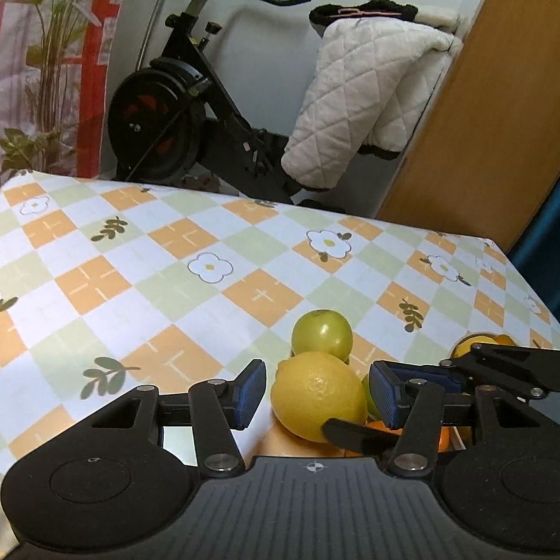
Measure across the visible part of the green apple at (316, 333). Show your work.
True size ≈ 4.5 cm
Edges: (292, 330), (352, 338)
Size in pixels = √((352 - 292)² + (338 - 330)²) = 61 px
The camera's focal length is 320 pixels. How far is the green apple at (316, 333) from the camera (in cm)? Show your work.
Distance = focal length · true size / size in pixels = 320 · 4.5 / 61 = 23.6 cm
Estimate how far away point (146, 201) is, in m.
0.333
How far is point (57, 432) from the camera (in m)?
0.139
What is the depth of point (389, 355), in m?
0.289
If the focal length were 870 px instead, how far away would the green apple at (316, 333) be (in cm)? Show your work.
Distance = focal length · true size / size in pixels = 870 · 4.5 / 61 = 64.2 cm
